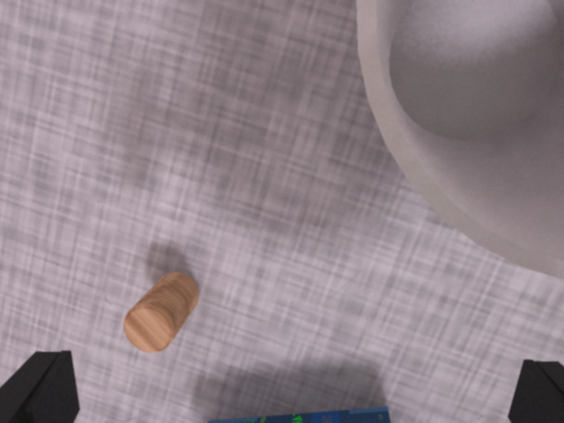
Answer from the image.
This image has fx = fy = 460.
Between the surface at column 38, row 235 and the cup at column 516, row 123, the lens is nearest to the cup at column 516, row 123.
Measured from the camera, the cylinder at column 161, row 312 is 165 millimetres away.
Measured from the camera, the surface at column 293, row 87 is 176 millimetres away.
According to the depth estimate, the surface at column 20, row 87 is 188 millimetres from the camera.
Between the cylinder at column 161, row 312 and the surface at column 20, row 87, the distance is 111 millimetres.
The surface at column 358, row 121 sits 177 millimetres from the camera.
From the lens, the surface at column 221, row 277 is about 197 millimetres away.
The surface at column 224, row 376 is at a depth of 208 millimetres.
